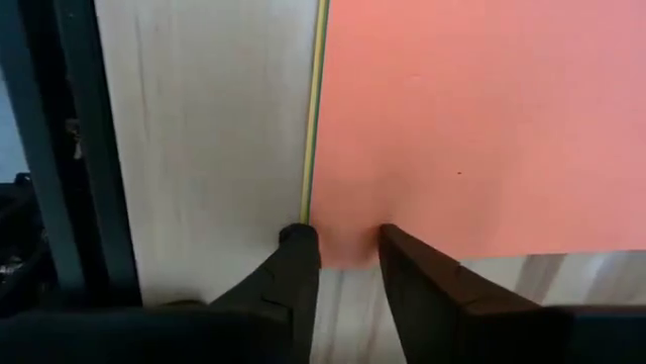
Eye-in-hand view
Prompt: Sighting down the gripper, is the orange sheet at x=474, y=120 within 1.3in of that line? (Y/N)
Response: N.

